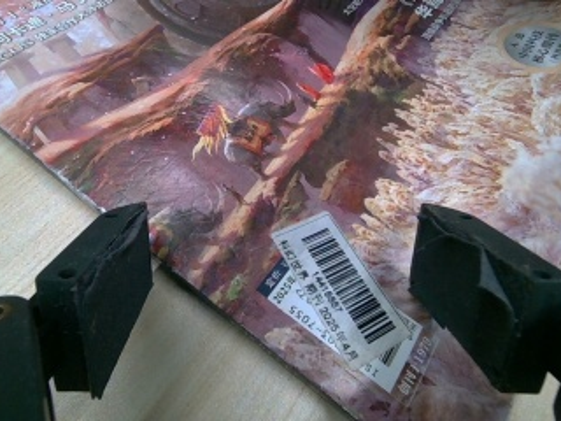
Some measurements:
What's the straight distance from the spot at pixel (426, 188) over to the spot at pixel (363, 127)?
1. 2.9 centimeters 2. 1.4 centimeters
1
Is the gap between the camera and the spot at pixel (495, 85) smaller than 30 centimeters?
1. Yes 2. No
1
From the camera's point of view, which is nearer: the spot at pixel (363, 127) or the spot at pixel (425, 235)?
1. the spot at pixel (363, 127) 2. the spot at pixel (425, 235)
2
How far does the camera sit from the spot at pixel (426, 188)?
1. 12.5 centimeters 2. 23.7 centimeters 3. 3.5 centimeters 4. 6.6 centimeters
1
